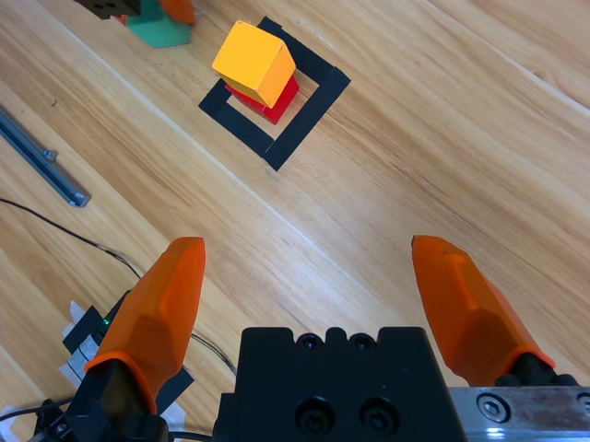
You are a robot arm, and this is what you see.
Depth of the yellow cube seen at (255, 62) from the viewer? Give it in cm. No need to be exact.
It's about 25 cm away.

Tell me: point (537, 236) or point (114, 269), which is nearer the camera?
I'd say point (537, 236).

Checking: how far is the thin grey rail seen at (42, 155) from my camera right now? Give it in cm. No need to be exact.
Somewhere near 37 cm.

